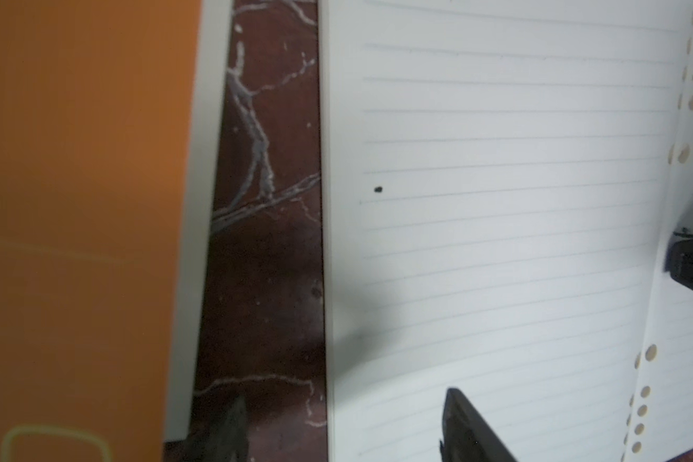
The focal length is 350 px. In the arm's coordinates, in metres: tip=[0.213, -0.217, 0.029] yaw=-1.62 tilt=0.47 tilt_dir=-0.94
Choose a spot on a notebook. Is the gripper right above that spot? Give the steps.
Notebook: at (571, 102)
Where the gripper would land: (324, 367)
Offset right in the image ≈ 0.092 m
Offset up in the image ≈ 0.076 m
Image right, in the arm's axes = (cos(yaw), sin(yaw)) = (cos(-1.62), sin(-1.62)) = (-0.049, -0.999)
Image up, in the arm's axes = (-sin(yaw), cos(yaw)) = (0.999, -0.049)
Move = offset right · image right + offset up · image up = 0.092 · (-0.049, -0.999) + 0.076 · (0.999, -0.049) = (0.071, -0.096) m
Target = tip + move = (0.213, -0.217) + (0.071, -0.096) = (0.284, -0.313) m
Length of the move = √(0.071² + (-0.096)²) = 0.119 m
Lined up (within 0.02 m)? 0.119 ≥ 0.02, so no
